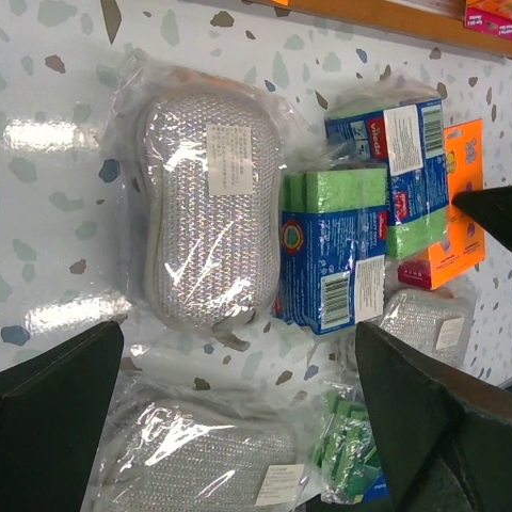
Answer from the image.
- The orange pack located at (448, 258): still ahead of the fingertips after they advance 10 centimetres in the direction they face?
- yes
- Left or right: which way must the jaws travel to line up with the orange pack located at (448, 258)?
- right
